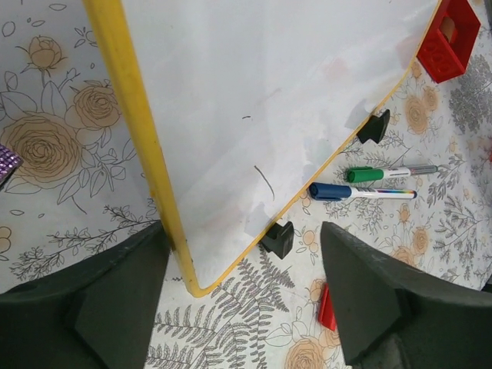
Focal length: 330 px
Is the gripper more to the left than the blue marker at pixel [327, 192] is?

yes

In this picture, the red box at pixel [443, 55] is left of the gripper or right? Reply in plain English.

The lateral correction needed for the red box at pixel [443, 55] is to the right.

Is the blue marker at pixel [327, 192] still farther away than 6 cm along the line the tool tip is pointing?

yes

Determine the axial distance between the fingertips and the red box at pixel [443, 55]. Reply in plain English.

The gripper's remaining advance to be level with the red box at pixel [443, 55] is 27.1 cm.

